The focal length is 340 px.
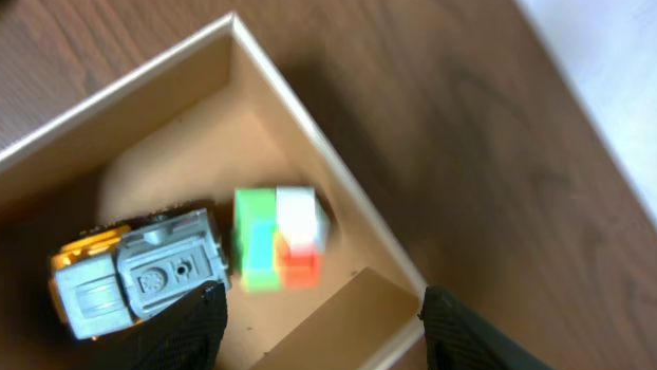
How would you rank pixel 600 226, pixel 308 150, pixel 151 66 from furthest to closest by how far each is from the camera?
pixel 600 226 → pixel 308 150 → pixel 151 66

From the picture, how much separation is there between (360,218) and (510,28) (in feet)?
0.876

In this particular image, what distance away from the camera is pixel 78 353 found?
219 mm

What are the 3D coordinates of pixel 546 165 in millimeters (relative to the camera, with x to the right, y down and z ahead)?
(217, -19, 343)

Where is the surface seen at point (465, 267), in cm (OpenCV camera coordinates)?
(12.6, 7.6, 31.6)

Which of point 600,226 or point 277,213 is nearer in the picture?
point 277,213

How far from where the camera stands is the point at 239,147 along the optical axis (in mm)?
257

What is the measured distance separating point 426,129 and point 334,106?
87 millimetres

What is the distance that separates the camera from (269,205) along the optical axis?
0.210 meters

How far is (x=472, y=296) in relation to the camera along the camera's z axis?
31.9 cm

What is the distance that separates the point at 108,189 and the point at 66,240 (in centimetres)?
4.2

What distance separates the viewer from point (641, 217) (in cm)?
38.1

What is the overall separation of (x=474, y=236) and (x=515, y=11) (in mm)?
221

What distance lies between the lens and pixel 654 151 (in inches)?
12.83

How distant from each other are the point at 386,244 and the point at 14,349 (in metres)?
0.205

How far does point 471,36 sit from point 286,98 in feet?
0.765

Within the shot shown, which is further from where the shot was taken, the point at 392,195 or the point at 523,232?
the point at 523,232

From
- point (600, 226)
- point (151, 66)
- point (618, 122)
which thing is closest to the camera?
point (151, 66)

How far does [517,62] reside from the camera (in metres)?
0.332

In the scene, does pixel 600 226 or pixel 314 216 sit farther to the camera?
pixel 600 226

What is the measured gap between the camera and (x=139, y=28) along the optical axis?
0.239m

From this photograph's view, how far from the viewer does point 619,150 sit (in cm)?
34.9

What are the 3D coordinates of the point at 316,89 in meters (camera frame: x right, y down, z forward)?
(-0.010, -0.077, 0.276)
